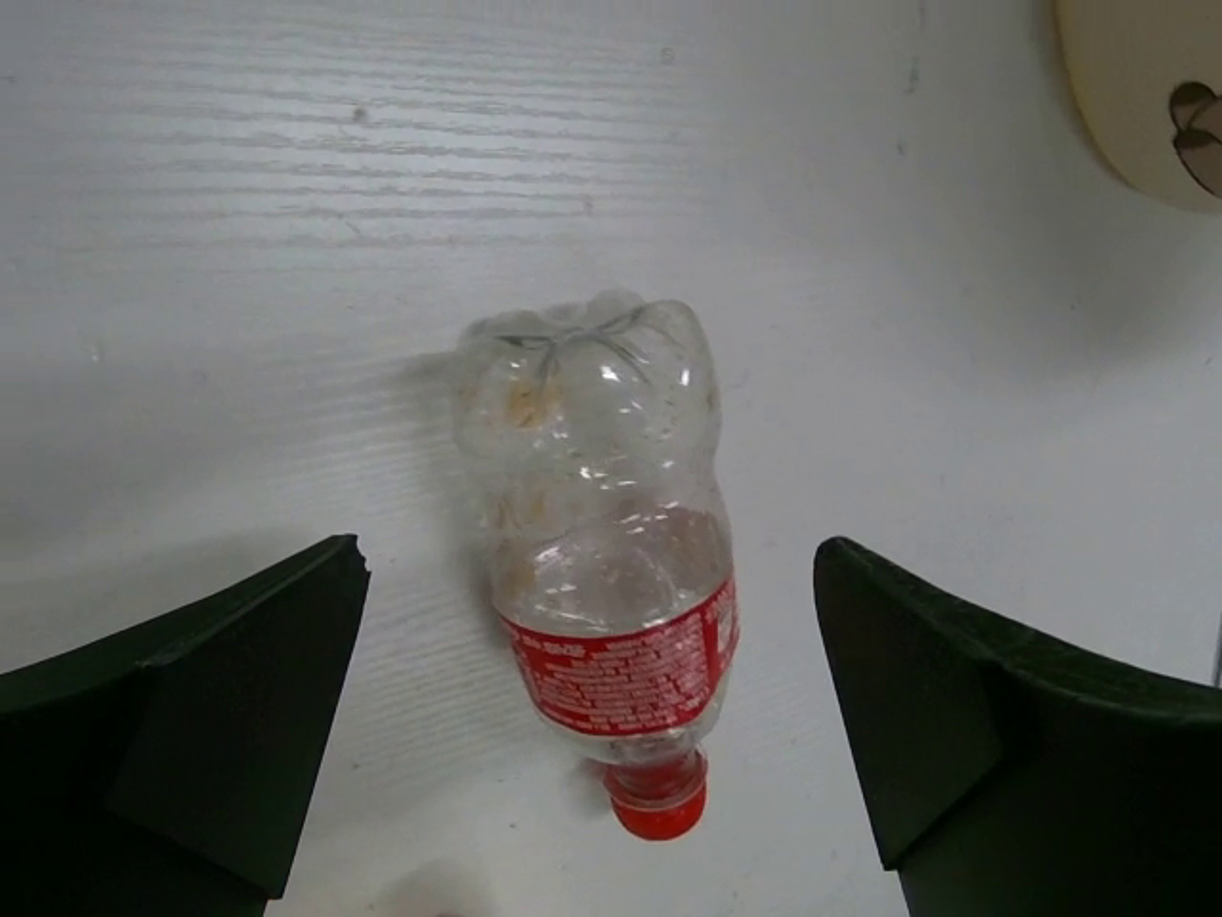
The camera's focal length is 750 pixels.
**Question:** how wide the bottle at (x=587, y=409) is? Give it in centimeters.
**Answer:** About 6.0 centimeters.

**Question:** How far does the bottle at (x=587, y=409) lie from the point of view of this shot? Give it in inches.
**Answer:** About 6.2 inches.

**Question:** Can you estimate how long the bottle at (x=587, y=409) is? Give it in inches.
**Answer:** About 6.2 inches.

